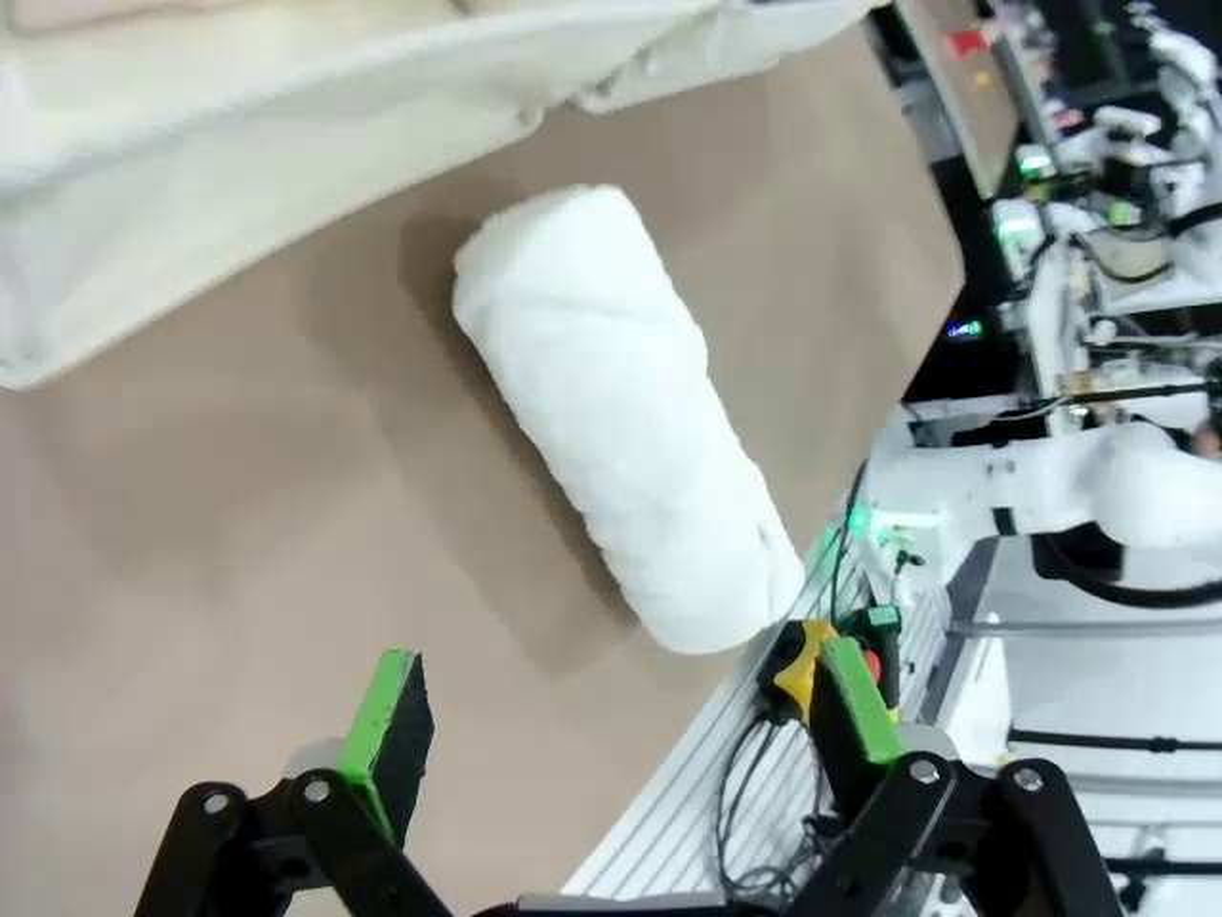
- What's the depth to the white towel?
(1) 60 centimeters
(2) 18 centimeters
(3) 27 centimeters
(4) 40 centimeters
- 3
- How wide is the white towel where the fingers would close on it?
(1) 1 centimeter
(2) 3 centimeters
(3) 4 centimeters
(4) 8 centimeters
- 4
